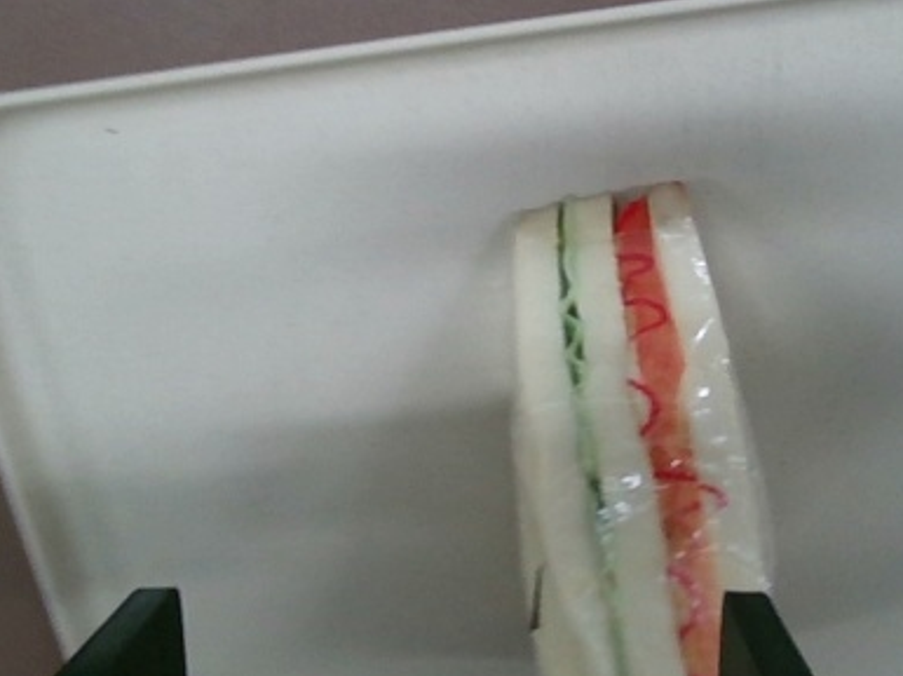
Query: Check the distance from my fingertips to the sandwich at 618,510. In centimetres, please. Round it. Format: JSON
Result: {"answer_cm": 5}
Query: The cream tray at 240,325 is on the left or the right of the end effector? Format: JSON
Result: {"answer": "left"}
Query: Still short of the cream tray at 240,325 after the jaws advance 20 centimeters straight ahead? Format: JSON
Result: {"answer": false}
